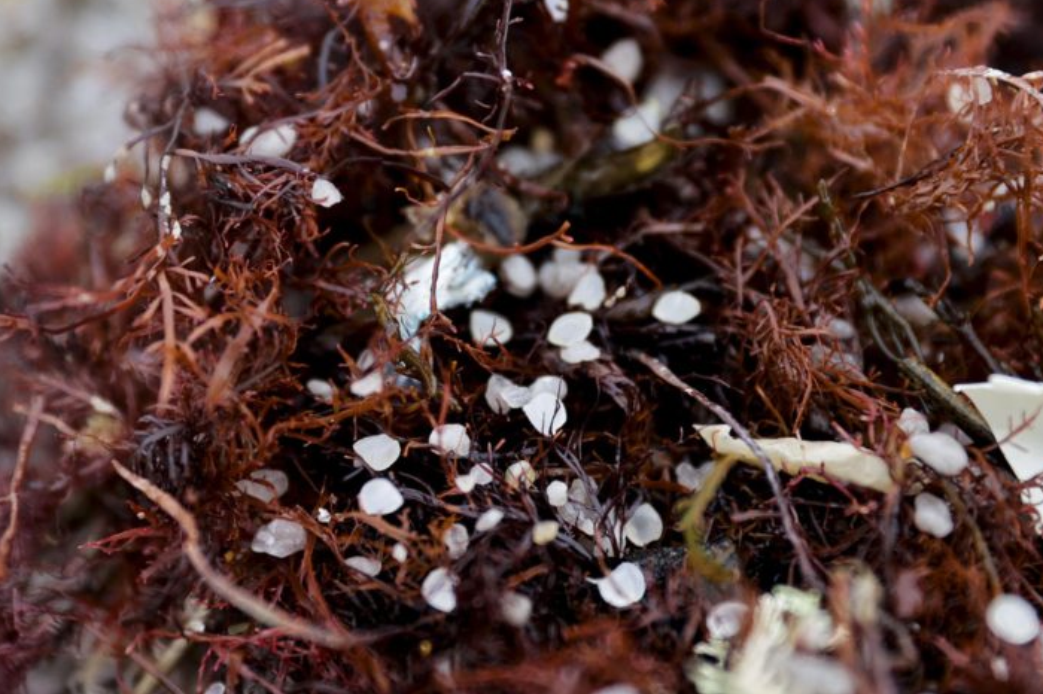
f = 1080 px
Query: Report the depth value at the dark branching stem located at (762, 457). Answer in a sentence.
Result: It's roughly 0.088 m from the lens.
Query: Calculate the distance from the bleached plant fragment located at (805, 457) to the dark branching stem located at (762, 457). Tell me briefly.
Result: 0.005 m or so.
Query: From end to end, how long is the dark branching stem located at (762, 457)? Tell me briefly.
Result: 0.024 m, roughly.
